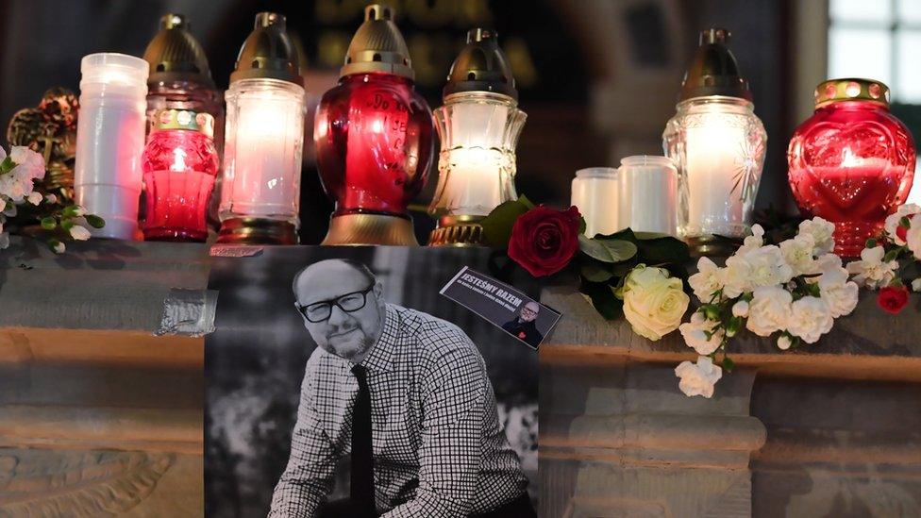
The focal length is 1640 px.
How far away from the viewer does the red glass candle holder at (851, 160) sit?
151 centimeters.
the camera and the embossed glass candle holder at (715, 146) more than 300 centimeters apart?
Nope.
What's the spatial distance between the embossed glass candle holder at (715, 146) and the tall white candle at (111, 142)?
57 centimeters.
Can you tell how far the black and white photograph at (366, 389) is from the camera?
147 centimeters.
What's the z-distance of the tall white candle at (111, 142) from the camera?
154 centimeters.
